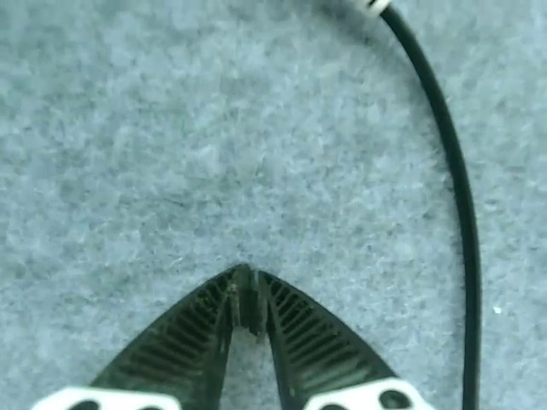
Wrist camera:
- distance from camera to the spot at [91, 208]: 11.1cm
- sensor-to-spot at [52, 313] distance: 11.5cm
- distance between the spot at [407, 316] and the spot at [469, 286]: 2.1cm
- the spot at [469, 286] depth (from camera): 12.0cm
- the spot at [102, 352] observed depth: 11.8cm
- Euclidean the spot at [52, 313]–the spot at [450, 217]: 12.3cm
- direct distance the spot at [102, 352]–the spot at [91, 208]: 4.4cm
